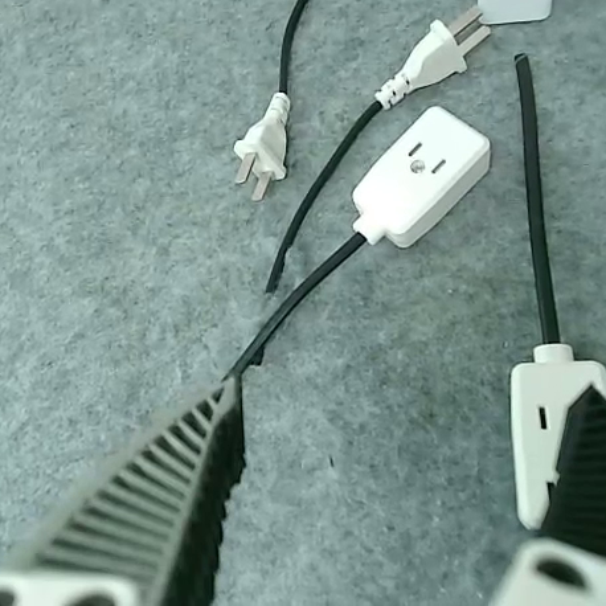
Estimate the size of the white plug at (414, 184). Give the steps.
Real span ≈ 5.7 cm
Endpoints: (365, 235), (470, 127)
Apparent span = √((470 - 365)² + (235 - 127)²) = 151 px
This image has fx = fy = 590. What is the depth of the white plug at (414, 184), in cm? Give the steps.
Depth = focal length × real span / apparent span = 590 × 5.7 / 151 = 22.3 cm
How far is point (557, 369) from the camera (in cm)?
19.0
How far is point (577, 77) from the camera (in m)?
0.25
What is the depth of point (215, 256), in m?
0.27
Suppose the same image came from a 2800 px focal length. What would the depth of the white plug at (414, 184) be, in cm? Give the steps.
Depth = focal length × real span / apparent span = 2800 × 5.7 / 151 = 105.7 cm
